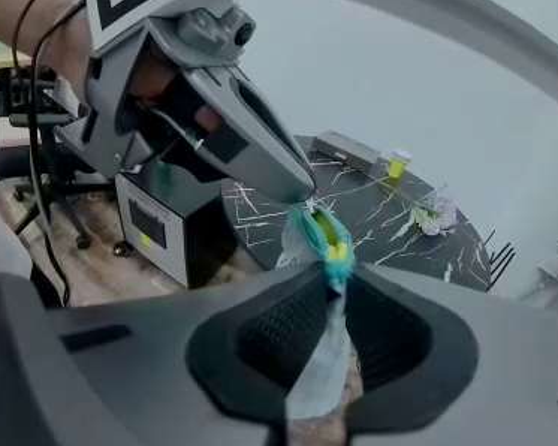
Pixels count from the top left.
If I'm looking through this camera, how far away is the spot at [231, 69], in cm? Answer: 13.7
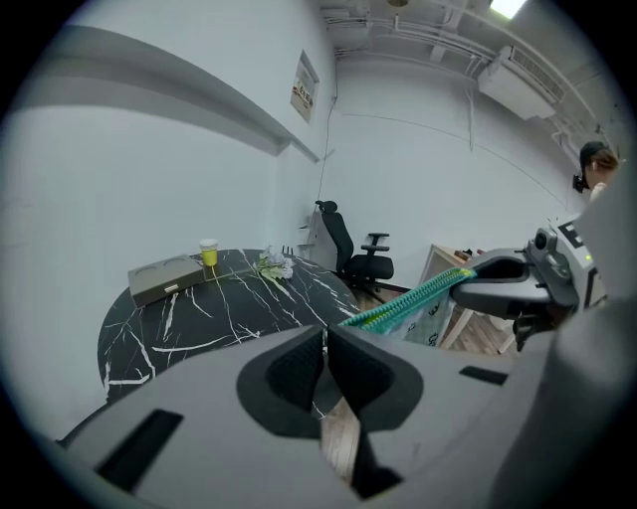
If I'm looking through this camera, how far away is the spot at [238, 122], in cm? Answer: 61.5
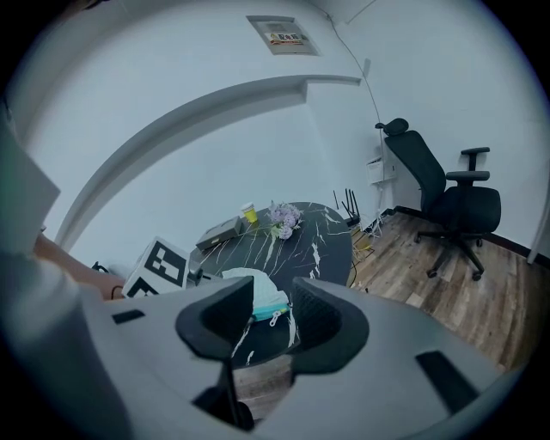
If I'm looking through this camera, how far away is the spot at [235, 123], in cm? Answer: 71.3
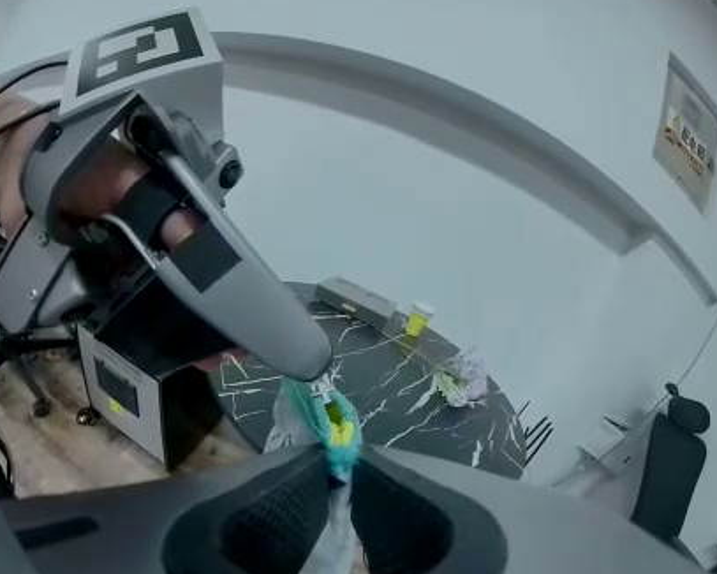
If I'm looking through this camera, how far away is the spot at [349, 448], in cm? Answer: 9.1
